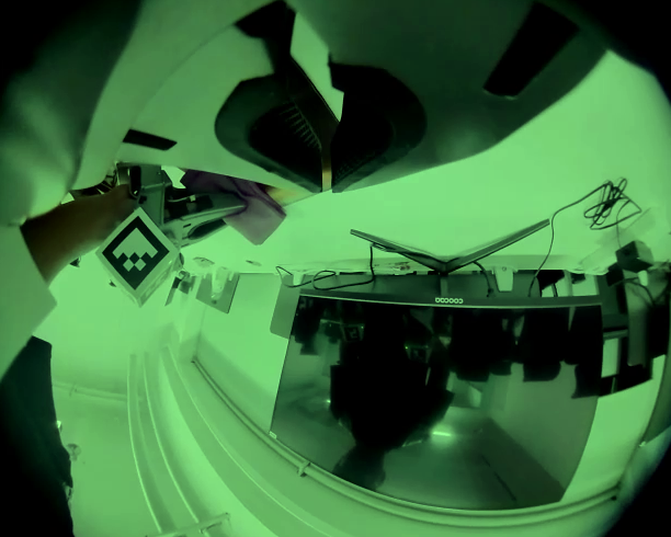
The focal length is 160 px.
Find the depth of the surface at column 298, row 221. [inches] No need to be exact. 12
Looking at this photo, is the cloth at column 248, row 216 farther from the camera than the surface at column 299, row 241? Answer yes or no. No.
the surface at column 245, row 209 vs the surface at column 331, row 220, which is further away surface at column 331, row 220
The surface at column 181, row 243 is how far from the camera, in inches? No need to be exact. 7
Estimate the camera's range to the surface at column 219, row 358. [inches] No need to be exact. 46
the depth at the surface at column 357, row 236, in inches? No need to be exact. 12
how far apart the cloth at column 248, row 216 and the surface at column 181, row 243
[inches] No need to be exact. 4
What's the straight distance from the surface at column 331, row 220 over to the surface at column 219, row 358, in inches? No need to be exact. 63
